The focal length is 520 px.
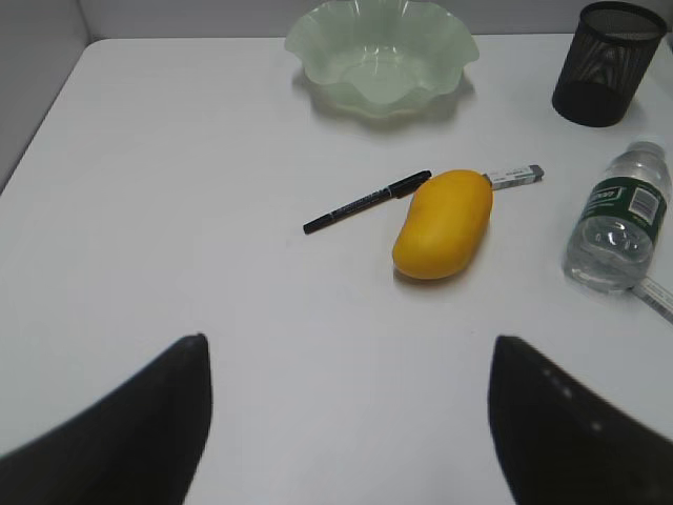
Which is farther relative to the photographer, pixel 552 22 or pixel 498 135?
pixel 552 22

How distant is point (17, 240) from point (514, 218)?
44.8 cm

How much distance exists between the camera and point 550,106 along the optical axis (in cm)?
59.5

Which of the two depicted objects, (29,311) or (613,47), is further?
(613,47)

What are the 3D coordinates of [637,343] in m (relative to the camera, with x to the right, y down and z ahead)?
(0.227, 0.083, 0.394)

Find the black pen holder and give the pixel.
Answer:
(607,64)

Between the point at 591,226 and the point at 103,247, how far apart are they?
40.7 centimetres

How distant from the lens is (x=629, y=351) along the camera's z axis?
39.0cm

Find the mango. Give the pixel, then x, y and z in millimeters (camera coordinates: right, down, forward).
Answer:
(444, 223), at (83, -8, 401)

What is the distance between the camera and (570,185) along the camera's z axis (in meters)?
0.509

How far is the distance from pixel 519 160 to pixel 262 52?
14.03 inches

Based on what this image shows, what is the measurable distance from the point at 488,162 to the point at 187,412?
47.8 centimetres

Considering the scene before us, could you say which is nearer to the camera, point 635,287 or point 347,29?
point 635,287

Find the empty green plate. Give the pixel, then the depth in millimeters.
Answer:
(381, 55), 657 millimeters

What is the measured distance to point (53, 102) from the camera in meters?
0.600

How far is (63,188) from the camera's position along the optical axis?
50.6 cm

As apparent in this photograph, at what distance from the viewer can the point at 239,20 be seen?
2.234 feet

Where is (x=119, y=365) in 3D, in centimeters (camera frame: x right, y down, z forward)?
(-16.0, 9.7, 38.1)

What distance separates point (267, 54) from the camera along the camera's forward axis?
0.673 meters

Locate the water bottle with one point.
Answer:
[620, 216]

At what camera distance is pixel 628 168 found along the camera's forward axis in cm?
44.2
